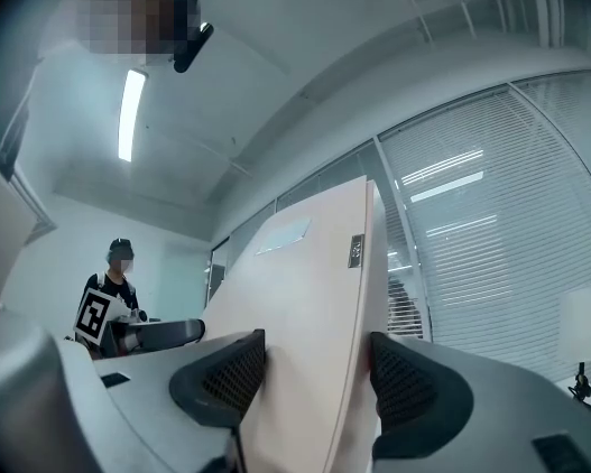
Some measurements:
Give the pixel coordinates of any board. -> (311, 322)
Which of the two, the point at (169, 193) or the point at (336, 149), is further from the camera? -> point at (169, 193)
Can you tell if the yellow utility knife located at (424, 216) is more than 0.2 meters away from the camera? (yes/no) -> not in the image
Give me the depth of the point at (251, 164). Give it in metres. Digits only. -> 2.64
